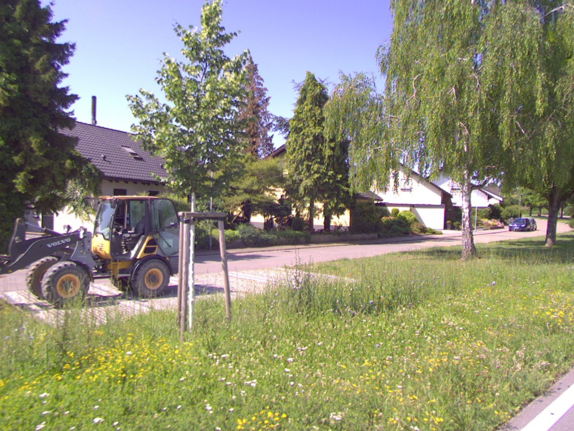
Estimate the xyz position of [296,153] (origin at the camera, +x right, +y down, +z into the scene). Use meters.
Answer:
(0.58, -4.01, 30.74)

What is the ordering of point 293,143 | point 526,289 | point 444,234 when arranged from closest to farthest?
1. point 526,289
2. point 293,143
3. point 444,234

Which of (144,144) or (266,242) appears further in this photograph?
(266,242)

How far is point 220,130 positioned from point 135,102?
4.05 feet

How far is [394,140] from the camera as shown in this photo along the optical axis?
63.2 ft

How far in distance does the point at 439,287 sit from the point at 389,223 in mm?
33380

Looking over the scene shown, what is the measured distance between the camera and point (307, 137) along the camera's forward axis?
98.8 feet

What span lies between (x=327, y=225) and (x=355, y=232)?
2320 millimetres

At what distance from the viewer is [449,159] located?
1701 cm

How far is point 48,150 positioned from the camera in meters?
17.8

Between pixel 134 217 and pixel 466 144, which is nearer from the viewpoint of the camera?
pixel 134 217

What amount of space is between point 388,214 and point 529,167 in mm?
26794

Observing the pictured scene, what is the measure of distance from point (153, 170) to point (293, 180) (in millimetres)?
24919

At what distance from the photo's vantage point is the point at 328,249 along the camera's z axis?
25603 millimetres

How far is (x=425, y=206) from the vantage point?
5195 cm

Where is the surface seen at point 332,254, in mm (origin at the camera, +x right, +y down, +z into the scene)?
(2257, 1879, 23419)

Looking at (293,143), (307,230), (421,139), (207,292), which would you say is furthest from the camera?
(307,230)

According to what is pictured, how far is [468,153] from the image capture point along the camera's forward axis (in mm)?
17681

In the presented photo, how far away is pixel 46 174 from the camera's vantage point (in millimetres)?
17411

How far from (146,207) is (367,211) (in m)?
27.1

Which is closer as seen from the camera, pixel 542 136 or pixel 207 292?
pixel 207 292

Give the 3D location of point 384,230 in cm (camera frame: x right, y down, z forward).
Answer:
(771, 112, 3725)

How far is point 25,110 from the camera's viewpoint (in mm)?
17246
